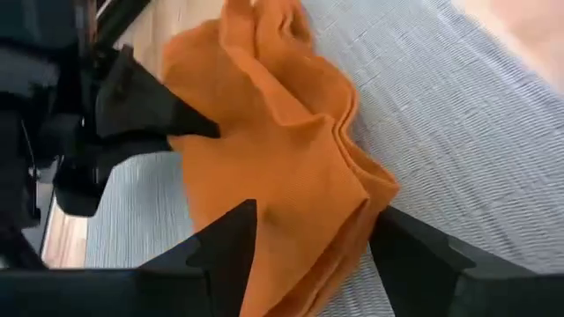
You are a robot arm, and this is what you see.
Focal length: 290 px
Is the spot at pixel x=545, y=165 nearer to the camera than the spot at pixel x=257, y=134, or the other way round? Return JSON.
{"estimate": "spot at pixel x=545, y=165"}

What distance is the spot at pixel x=315, y=79 from the camera at (centimetres)? Return JSON.
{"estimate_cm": 15.3}

What distance is the spot at pixel x=433, y=55 from the camera at (centimetres)? Return JSON.
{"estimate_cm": 13.4}

Distance of the spot at pixel x=68, y=228 from the lens (centimetres)? Return JSON.
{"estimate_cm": 33.3}

How far do you reckon the spot at pixel x=545, y=165 is from the spot at pixel x=475, y=182 (centimetres)? Return JSON.
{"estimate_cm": 2.1}

Could you tell me how far apart the spot at pixel x=68, y=228 and the spot at pixel x=437, y=48 really are (centimetres)? Return JSON.
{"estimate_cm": 40.5}

